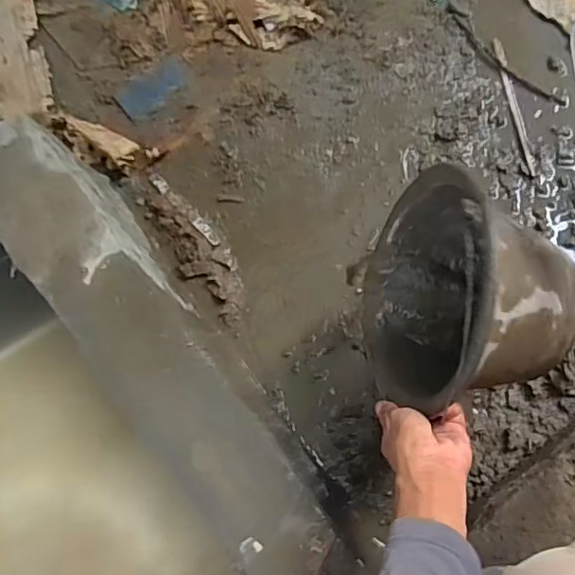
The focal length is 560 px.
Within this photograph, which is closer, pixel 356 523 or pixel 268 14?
pixel 356 523

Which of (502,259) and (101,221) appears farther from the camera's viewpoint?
(101,221)

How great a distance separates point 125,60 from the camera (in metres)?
1.044

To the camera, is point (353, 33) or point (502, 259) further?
point (353, 33)

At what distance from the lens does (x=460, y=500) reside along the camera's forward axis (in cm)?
43.5

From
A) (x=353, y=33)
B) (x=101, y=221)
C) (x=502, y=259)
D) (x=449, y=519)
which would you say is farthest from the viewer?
(x=353, y=33)

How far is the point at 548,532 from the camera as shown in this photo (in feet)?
1.717

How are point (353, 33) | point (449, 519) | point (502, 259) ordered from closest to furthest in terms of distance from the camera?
point (449, 519) → point (502, 259) → point (353, 33)

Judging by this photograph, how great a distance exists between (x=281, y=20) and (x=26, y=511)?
0.827 m

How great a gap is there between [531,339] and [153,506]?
0.489 m

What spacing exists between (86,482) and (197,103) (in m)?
0.613

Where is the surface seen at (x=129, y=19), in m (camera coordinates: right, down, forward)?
(-0.246, -0.432, 1.061)

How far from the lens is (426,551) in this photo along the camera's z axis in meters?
0.385

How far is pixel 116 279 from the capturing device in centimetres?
71.2

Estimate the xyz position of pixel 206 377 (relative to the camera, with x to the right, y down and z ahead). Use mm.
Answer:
(-85, 106, 645)

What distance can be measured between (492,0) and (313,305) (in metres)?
0.626

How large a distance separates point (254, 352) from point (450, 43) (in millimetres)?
613

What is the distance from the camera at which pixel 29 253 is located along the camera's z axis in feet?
2.436

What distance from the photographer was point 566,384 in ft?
2.467

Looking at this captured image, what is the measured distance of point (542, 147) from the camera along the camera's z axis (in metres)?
0.894

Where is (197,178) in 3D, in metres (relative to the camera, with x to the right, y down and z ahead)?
(-0.132, -0.165, 0.965)

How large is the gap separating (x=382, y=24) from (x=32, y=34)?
0.582m

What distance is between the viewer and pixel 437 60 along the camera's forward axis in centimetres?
96.4
